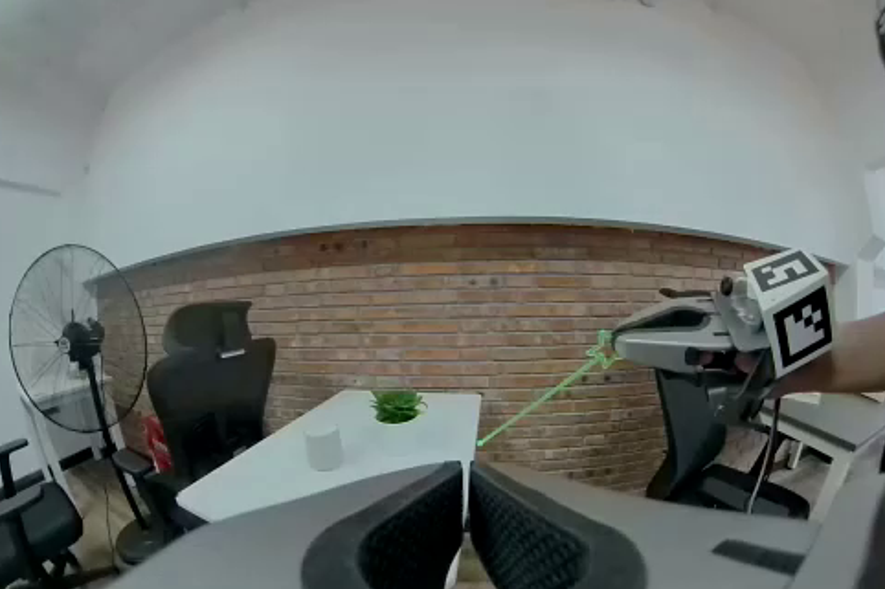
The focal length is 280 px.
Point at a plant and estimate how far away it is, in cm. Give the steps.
Location: (393, 408)
Edges: (373, 407), (425, 407)
Size in the image = 425 - 373 = 52 px
Actual size ~ 13.0 cm
Distance = focal length * actual size / size in the image = 280 * 13.0 / 52 = 70.0 cm
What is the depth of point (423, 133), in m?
0.935
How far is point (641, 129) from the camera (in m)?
0.895
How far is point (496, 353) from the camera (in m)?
1.137
